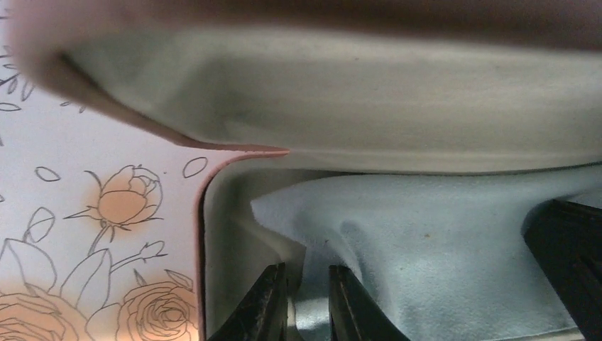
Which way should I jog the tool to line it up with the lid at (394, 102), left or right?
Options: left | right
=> right
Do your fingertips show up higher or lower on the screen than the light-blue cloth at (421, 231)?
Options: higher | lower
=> lower
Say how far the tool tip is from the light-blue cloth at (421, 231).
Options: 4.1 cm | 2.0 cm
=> 4.1 cm
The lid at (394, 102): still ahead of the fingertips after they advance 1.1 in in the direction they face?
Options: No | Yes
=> No
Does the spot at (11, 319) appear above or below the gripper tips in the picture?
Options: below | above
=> below
